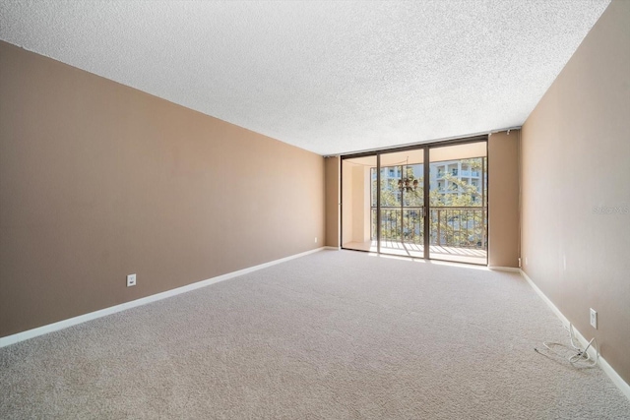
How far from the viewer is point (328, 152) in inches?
219

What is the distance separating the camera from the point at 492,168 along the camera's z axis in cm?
390

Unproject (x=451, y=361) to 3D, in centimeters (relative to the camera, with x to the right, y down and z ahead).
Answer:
(93, 103, 159)

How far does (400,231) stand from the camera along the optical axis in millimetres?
6445

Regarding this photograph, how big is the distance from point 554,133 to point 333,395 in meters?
3.09

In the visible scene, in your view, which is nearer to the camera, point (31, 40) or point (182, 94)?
point (31, 40)

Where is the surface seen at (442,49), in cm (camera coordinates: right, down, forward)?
(102, -129, 188)

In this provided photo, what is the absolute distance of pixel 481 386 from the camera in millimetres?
1366

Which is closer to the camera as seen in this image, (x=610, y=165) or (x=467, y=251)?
(x=610, y=165)

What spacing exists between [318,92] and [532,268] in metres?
3.56

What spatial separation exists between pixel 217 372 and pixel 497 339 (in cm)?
210

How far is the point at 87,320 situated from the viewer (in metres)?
2.19

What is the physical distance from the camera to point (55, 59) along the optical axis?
2041 mm

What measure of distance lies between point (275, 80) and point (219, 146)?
148 centimetres

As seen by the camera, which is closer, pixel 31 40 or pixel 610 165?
pixel 610 165

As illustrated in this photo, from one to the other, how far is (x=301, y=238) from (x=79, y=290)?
3.51 meters

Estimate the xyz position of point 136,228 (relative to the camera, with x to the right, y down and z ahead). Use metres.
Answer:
(-1.94, 0.20, 2.55)

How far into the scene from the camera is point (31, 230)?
192 centimetres

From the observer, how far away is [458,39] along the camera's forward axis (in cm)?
177

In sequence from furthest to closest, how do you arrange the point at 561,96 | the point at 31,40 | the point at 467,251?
the point at 467,251, the point at 561,96, the point at 31,40

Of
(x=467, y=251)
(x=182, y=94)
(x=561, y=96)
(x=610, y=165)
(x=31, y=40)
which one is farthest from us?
(x=467, y=251)

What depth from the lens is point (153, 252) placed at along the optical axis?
2.68 metres

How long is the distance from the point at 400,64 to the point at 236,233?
9.96 ft
